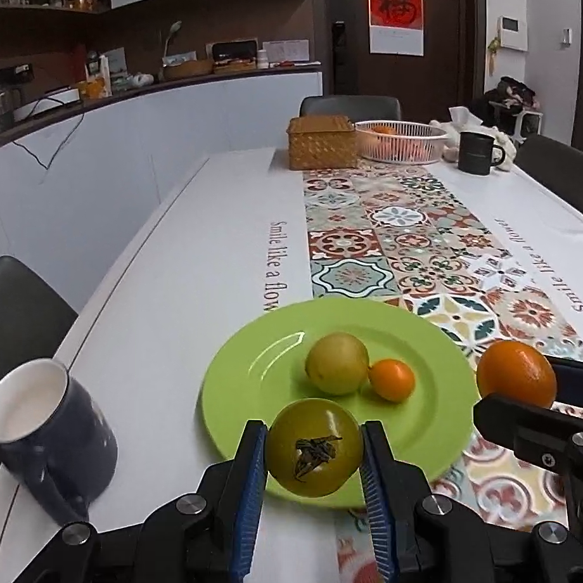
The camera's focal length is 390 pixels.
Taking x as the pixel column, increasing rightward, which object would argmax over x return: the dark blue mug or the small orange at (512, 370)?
the small orange

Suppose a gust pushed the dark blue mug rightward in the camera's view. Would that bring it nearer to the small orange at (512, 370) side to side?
yes

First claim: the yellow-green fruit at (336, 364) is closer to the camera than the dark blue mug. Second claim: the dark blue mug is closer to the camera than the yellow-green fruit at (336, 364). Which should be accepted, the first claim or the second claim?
the second claim

